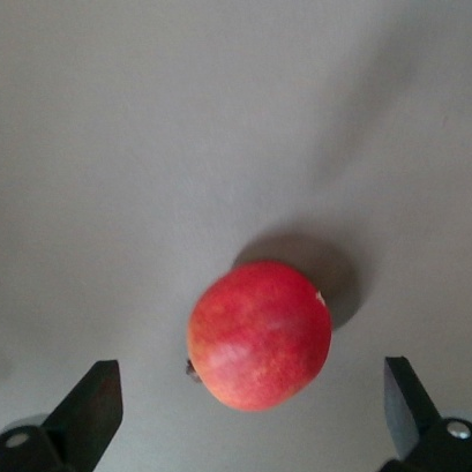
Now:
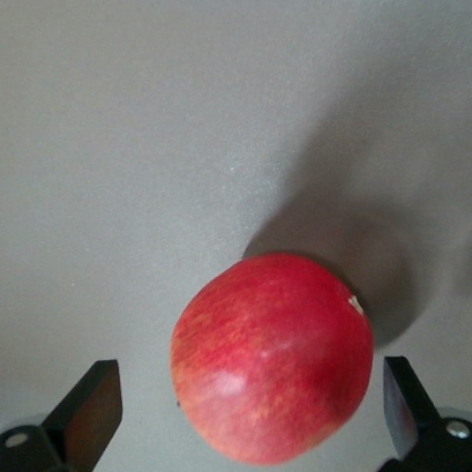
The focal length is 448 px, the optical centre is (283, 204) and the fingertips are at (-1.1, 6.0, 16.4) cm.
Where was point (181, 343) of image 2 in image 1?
[201, 326]
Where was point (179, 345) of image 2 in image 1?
[199, 328]
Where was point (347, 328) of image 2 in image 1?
[316, 313]
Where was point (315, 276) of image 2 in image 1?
[294, 279]
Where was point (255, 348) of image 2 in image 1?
[258, 329]
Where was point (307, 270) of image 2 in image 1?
[288, 275]
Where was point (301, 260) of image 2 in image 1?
[282, 267]
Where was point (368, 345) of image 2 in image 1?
[327, 325]
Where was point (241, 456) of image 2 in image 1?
[243, 404]
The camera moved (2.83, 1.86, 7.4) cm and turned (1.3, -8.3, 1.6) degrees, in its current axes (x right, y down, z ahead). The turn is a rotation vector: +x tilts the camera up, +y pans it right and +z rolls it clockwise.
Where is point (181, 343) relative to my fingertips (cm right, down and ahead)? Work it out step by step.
Same point in image 1: (201, 326)
Lens distortion: small
Corrected for the turn = (201, 326) rotated by (-1.3, 8.3, -1.6) degrees = (270, 336)
Shift in x = 270 - 181 = 89 px
Pixels from centre = 270 - 283 = -13 px
Depth = (focal length * move right - pixels from centre * move ahead) / shift = (448 * 2.83 - (-13) * 7.4) / 89 = (1267.84 - (-96.2)) / 89 = 1364.04 / 89 = 15.3 cm
Right of the camera = (x - centre x) * depth / focal length = (181 - 283) * 15.3 / 448 = -3.5 cm
Down from the camera = (y - centre y) * depth / focal length = (343 - 204) * 15.3 / 448 = 4.7 cm
Offset = (right, down, depth) - fingertips = (-3.5, 4.7, 15.3) - (-1.1, 6.0, 16.4) = (-2.4, -1.3, -1.1) cm
Between the fingers? maybe
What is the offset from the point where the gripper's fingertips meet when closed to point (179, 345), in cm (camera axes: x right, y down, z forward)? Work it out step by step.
Same point in image 1: (199, 328)
Lens distortion: small
Corrected for the turn = (199, 328) rotated by (-1.3, 8.3, -1.6) degrees = (268, 338)
Shift in x = 268 - 179 = 89 px
Pixels from centre = 268 - 283 = -15 px
Depth = (focal length * move right - pixels from centre * move ahead) / shift = (448 * 2.83 - (-15) * 7.4) / 89 = (1267.84 - (-111)) / 89 = 1378.84 / 89 = 15.5 cm
Right of the camera = (x - centre x) * depth / focal length = (179 - 283) * 15.5 / 448 = -3.6 cm
Down from the camera = (y - centre y) * depth / focal length = (345 - 204) * 15.5 / 448 = 4.9 cm
Offset = (right, down, depth) - fingertips = (-3.6, 4.9, 15.5) - (-1.1, 6.0, 16.4) = (-2.5, -1.1, -0.9) cm
Between the fingers? maybe
